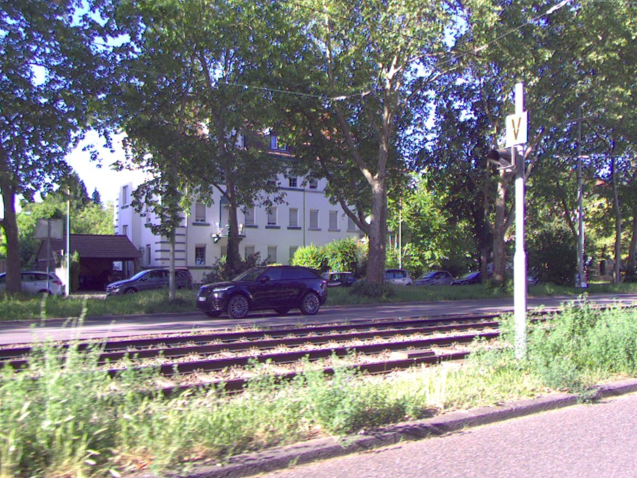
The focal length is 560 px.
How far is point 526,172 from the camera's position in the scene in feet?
142

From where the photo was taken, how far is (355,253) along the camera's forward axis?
53.6m

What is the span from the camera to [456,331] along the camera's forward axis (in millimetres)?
11840

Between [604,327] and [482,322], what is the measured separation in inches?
281

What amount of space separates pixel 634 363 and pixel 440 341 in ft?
15.0

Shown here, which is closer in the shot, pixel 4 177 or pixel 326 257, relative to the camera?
pixel 4 177

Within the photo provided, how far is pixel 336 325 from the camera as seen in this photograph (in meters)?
13.9

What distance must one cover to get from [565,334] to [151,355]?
6423 millimetres

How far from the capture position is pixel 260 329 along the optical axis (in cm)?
1246

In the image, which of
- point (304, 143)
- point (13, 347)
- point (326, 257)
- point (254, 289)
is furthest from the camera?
point (326, 257)

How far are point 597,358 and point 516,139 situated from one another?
2987 mm

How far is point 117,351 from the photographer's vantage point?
9.01m

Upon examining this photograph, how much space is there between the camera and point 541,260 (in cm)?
4214

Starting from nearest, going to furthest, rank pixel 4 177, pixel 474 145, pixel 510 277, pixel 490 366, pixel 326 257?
1. pixel 490 366
2. pixel 4 177
3. pixel 510 277
4. pixel 474 145
5. pixel 326 257

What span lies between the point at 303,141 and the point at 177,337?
19953mm

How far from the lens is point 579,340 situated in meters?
8.19

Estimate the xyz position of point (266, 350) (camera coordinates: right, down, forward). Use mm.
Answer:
(-849, 1727, 8887)

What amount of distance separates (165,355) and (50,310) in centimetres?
969

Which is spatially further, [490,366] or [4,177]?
[4,177]

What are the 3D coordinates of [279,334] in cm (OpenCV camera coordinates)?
(-92, 209, 1257)

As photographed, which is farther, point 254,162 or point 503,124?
point 254,162

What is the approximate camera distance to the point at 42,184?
22.8 m

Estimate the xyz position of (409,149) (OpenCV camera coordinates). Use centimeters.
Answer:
(630, -610, 4068)
